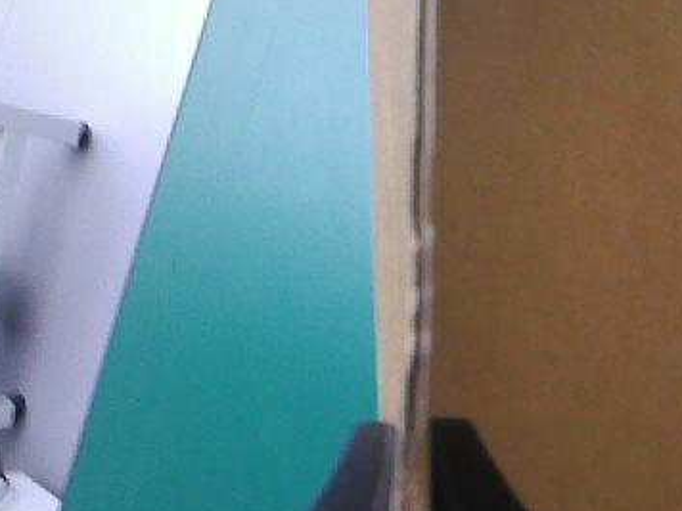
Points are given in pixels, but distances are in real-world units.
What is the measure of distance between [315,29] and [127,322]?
0.177m

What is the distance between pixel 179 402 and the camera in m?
0.459

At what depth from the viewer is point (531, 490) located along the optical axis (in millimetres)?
158

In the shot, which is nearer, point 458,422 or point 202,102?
point 458,422

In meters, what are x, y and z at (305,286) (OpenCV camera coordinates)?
(-0.016, 0.014, 0.422)

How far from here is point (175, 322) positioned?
1.542ft

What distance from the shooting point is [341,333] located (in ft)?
1.330

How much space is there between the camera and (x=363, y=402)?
39.4 centimetres

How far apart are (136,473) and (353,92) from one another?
21.2 cm

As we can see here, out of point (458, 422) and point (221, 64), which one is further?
point (221, 64)

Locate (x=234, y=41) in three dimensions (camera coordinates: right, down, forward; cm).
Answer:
(-5.2, -10.6, 46.9)

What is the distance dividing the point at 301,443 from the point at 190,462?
0.067 m

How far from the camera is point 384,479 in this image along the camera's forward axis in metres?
0.099

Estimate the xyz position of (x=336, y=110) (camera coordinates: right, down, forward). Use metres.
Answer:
(-0.002, -0.065, 0.423)

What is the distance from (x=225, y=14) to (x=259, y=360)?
174 mm

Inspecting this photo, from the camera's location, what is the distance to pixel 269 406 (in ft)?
1.392

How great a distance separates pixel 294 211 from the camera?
43.2 cm

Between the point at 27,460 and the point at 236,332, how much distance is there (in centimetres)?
117.4

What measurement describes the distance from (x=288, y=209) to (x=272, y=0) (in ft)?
0.340

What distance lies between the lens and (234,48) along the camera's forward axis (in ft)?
1.535
